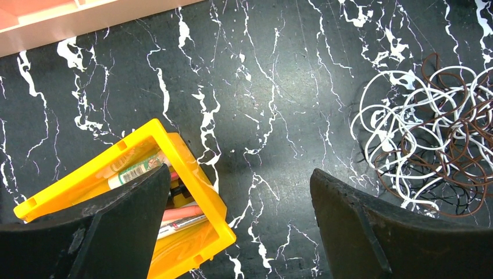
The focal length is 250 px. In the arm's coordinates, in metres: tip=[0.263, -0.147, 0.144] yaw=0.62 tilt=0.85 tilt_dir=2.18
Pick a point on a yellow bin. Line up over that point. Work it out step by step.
Yellow bin: pixel (190, 246)
Where the gripper would land: (238, 154)
Offset right in the image ≈ -0.042 m
Offset up in the image ≈ -0.078 m
Image right, in the arm's axes = (cos(yaw), sin(yaw)) = (cos(0.62), sin(0.62)) = (0.814, 0.581)
Image up, in the arm's axes = (-sin(yaw), cos(yaw)) = (-0.581, 0.814)
Move = offset right · image right + offset up · image up = -0.042 · (0.814, 0.581) + (-0.078) · (-0.581, 0.814) = (0.011, -0.088) m
Target = tip + move = (0.263, -0.147) + (0.011, -0.088) = (0.274, -0.235) m
Distance to move = √(0.011² + (-0.088)²) = 0.089 m
Lined up already (within 0.02 m)? 0.089 ≥ 0.02, so no
